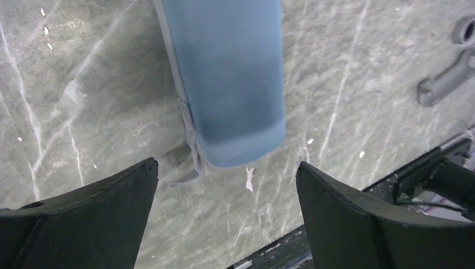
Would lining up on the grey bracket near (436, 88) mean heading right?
yes

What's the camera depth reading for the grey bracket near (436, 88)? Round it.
I'd say 0.34 m.

